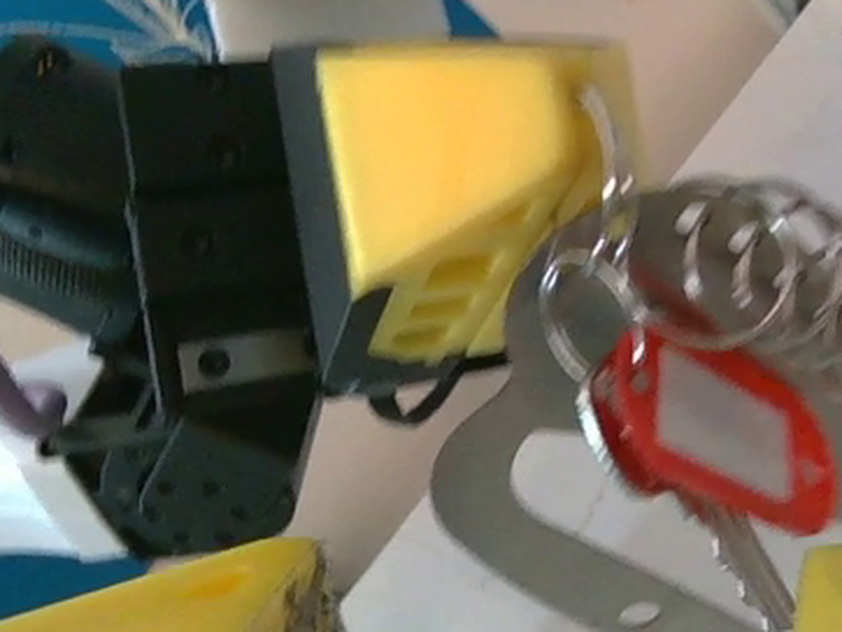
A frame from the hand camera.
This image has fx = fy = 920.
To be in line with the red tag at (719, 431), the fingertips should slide 2 centimetres to the right.
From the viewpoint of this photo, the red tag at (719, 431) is 12 centimetres away.
